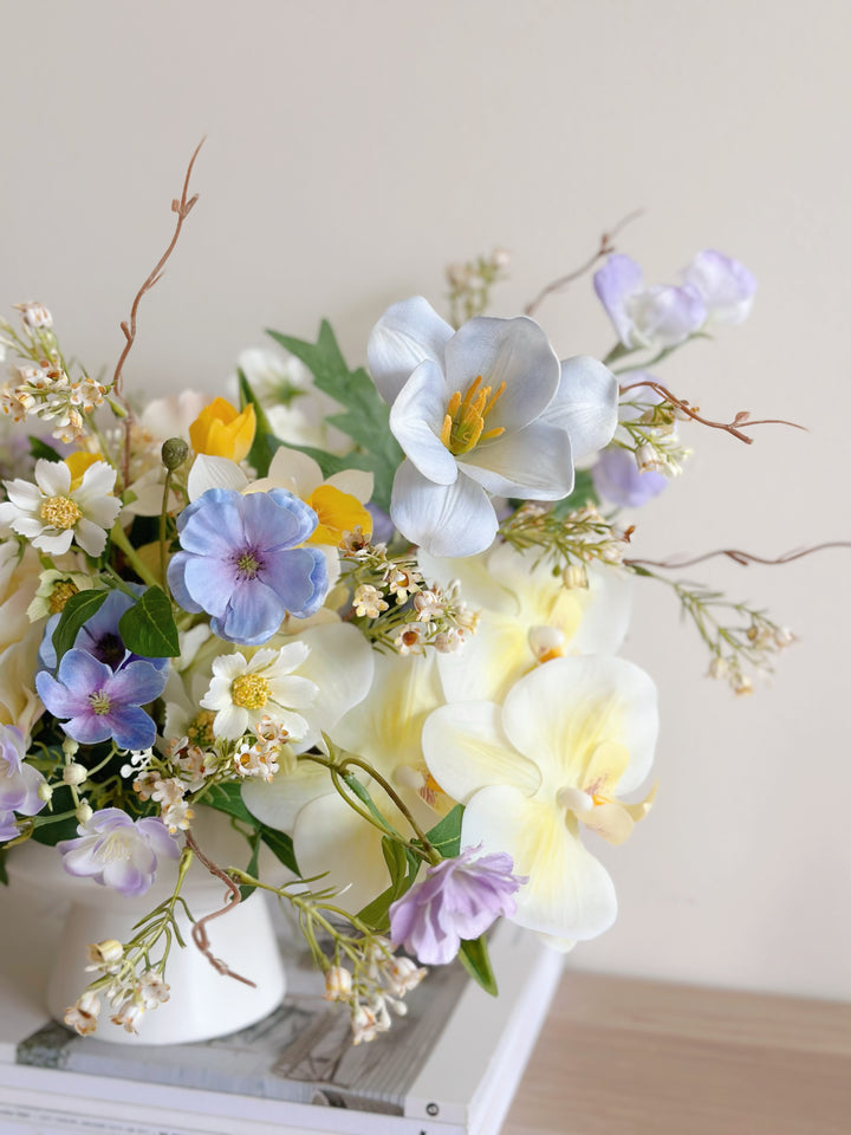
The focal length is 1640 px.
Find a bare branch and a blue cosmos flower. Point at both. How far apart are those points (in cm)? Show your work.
Bare branch: pixel (706, 421), depth ~ 57.5 cm
Blue cosmos flower: pixel (247, 562), depth ~ 56.3 cm
Gap across the image ~ 16.7 cm
Depth gap = 57.5 - 56.3 = 1.2 cm
Straight-line distance = sqrt(gap across the image**2 + depth gap**2) = sqrt(16.7**2 + 1.2**2) = 16.7 cm
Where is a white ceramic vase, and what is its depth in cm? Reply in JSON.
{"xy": [186, 965], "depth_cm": 67.5}
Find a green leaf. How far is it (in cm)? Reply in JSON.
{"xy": [356, 408], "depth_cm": 72.0}
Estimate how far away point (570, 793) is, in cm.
62.8
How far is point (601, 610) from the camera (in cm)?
68.5
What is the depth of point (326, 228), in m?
0.824
